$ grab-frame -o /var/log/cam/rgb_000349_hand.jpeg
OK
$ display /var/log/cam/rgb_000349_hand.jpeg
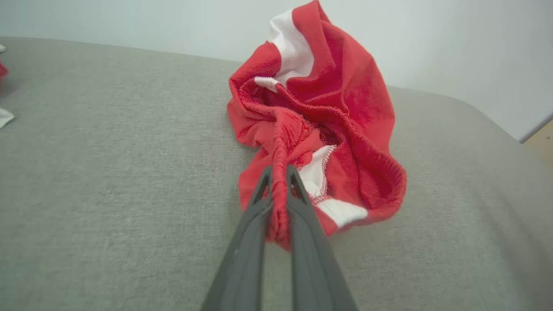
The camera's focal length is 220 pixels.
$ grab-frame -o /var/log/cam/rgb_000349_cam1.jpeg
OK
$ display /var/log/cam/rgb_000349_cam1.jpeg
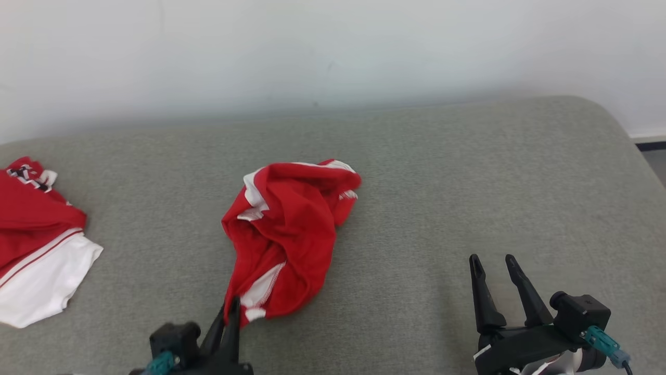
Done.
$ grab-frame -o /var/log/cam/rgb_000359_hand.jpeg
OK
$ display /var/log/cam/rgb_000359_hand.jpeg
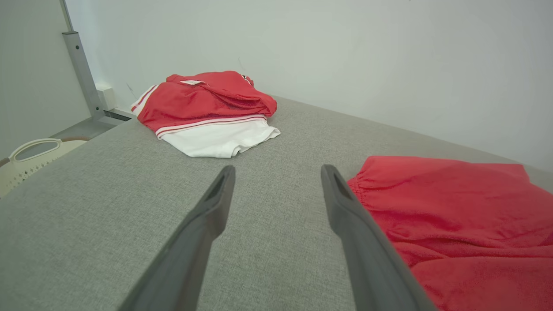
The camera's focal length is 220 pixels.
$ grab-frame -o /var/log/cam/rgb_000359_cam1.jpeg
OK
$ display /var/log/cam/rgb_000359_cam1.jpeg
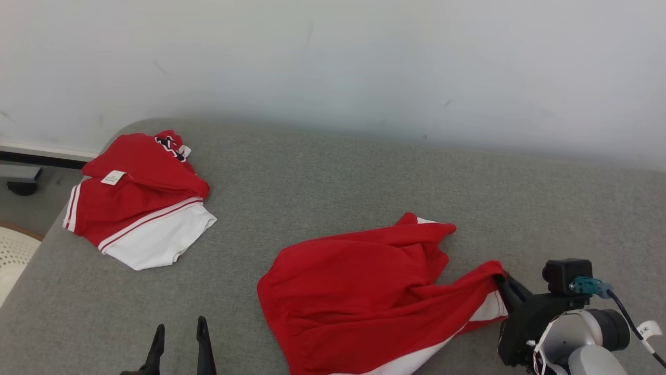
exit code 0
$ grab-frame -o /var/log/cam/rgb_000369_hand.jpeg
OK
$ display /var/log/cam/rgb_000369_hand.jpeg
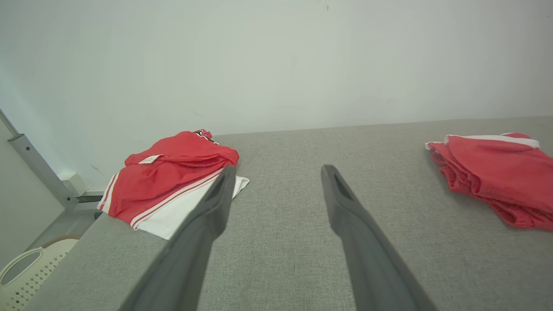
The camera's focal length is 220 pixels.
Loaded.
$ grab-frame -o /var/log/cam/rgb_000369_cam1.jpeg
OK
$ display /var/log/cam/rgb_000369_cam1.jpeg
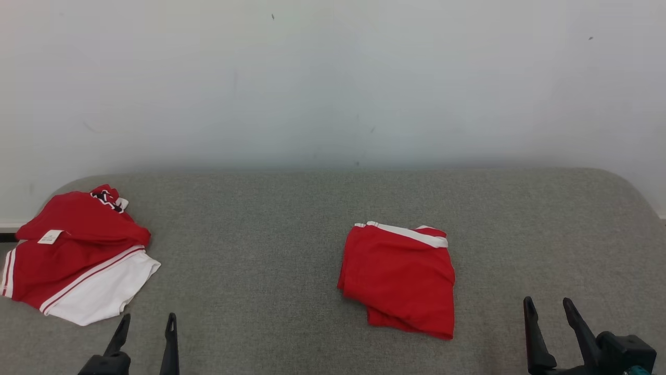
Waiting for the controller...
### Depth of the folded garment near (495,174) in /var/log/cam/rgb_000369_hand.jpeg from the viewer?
24.3 centimeters

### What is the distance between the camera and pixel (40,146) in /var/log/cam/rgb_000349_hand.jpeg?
15.6 centimeters

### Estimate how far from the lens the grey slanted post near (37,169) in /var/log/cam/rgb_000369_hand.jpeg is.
67.3 centimeters

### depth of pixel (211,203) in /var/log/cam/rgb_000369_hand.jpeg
7.9 centimeters

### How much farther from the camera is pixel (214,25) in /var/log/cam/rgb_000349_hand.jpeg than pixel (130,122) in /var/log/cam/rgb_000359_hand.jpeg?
10.9 centimeters

